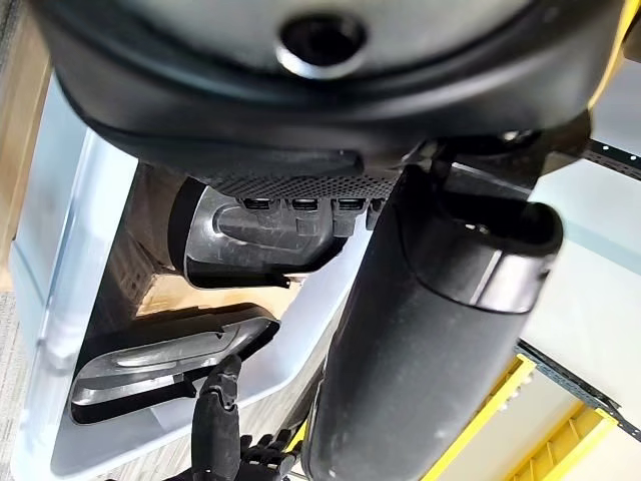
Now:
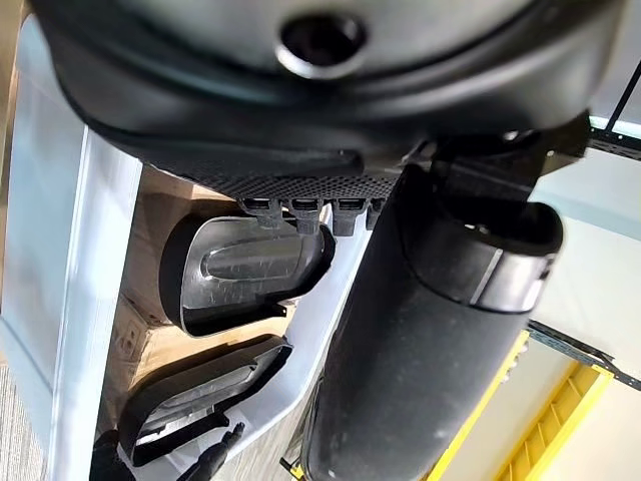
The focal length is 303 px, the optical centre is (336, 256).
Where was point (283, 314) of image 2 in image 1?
[287, 286]
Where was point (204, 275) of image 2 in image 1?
[215, 229]
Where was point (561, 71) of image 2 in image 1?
on the gripper
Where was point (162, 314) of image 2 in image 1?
[168, 259]
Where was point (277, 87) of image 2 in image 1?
on the gripper
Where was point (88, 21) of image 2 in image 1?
on the gripper
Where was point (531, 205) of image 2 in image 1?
on the gripper
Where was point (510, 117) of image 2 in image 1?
on the gripper
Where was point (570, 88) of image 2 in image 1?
on the gripper
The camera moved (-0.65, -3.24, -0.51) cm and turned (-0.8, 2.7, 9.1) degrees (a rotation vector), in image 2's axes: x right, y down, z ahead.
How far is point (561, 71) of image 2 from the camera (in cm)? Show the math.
Match in image 1: it moves with the camera, so can't triangulate
Depth by eye ~ 4.2 cm
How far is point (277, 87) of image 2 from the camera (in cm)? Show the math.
Match in image 1: it moves with the camera, so can't triangulate
Depth by eye ~ 4.8 cm
